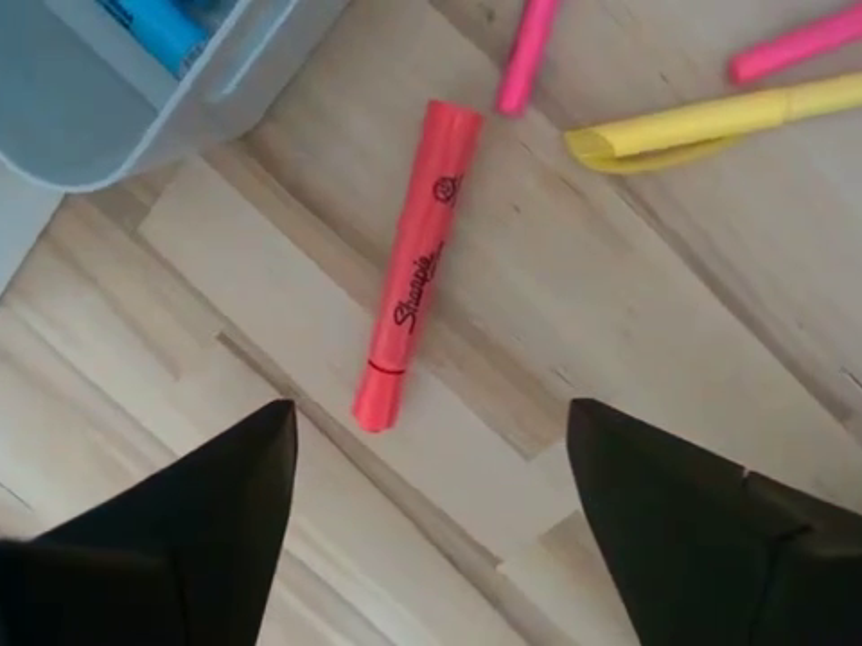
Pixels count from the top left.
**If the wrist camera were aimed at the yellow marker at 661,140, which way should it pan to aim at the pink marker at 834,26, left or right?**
Right.

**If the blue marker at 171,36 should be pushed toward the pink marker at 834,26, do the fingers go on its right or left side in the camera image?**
Left.

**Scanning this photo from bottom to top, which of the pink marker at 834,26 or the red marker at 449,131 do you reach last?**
The pink marker.

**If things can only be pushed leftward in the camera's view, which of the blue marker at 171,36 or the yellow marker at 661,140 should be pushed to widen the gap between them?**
The blue marker.

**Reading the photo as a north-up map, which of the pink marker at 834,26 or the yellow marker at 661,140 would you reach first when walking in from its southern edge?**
The yellow marker.

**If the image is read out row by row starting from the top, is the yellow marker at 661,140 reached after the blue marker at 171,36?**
Yes.

